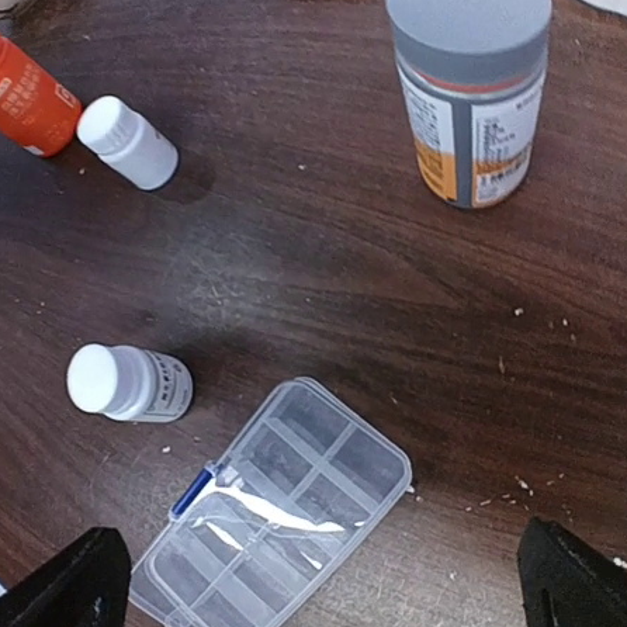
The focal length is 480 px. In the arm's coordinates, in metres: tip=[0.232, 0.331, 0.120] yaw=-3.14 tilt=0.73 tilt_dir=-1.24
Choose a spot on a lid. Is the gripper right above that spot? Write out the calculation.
Lid: pixel (473, 27)
Spot straight below the gripper: (391, 497)
Offset right in the image ≈ 0.046 m
Offset up in the image ≈ 0.133 m
Image right, in the arm's axes = (cos(yaw), sin(yaw)) = (cos(-3.14), sin(-3.14)) = (-1.000, -0.002)
Image up, in the arm's axes = (-sin(yaw), cos(yaw)) = (0.002, -1.000)
Move = offset right × image right + offset up × image up = 0.046 × (-1.000, -0.002) + 0.133 × (0.002, -1.000) = (-0.046, -0.133) m
Target = tip + move = (0.232, 0.331) + (-0.046, -0.133) = (0.186, 0.198) m
Distance to move = √((-0.046)² + (-0.133)²) = 0.141 m
Lined up (within 0.02 m)? 0.141 ≥ 0.02, so no
